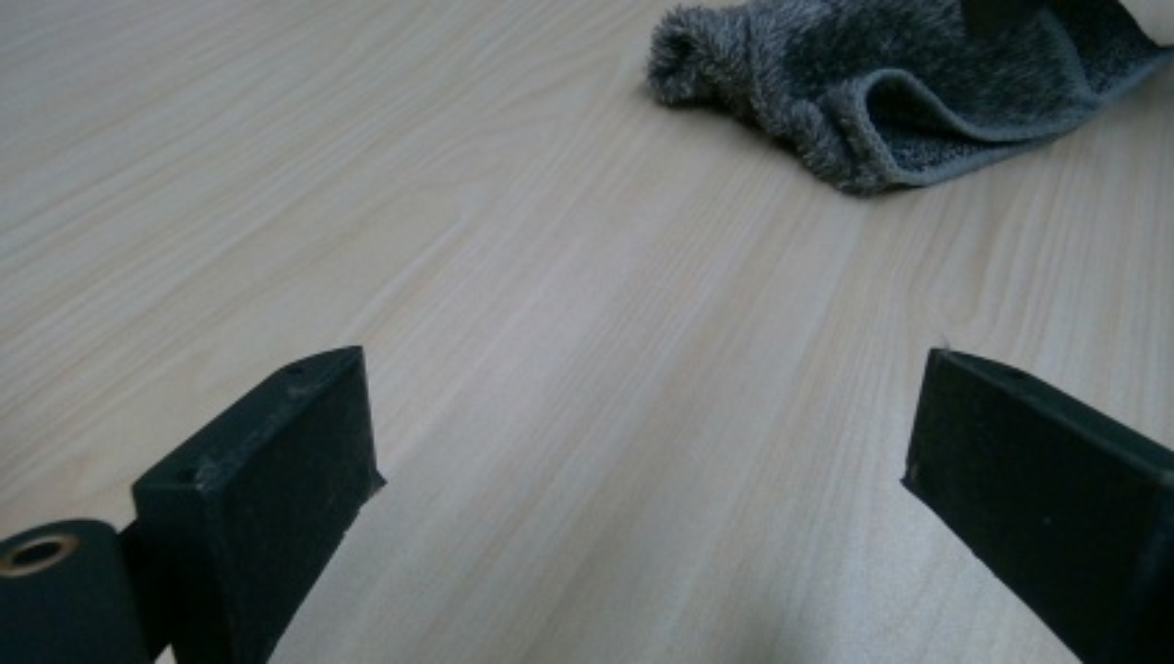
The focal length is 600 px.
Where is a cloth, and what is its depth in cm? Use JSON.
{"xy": [890, 84], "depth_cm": 20.4}
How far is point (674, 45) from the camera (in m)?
0.235
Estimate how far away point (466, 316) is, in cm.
18.4
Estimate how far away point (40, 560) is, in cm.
5.4
